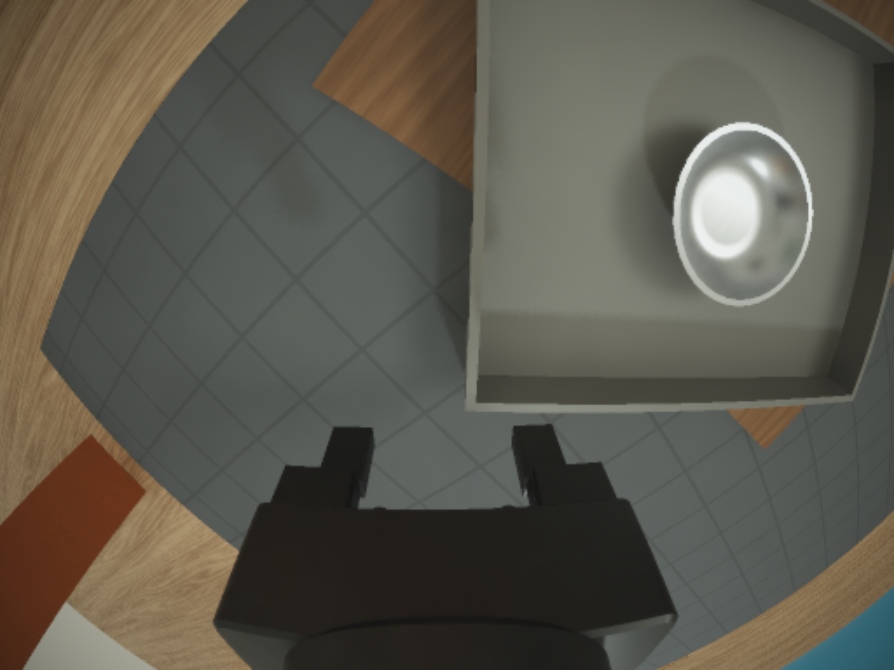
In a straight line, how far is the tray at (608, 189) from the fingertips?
About 12.5 centimeters.
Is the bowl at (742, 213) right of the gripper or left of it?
Right.
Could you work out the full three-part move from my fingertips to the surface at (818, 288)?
Right: 21.6 centimeters; up: 5.0 centimeters; forward: 4.3 centimeters.
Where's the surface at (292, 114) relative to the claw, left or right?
Left.
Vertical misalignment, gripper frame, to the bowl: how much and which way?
Up: 8.5 centimeters.
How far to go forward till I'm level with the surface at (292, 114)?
About 6.6 centimeters.
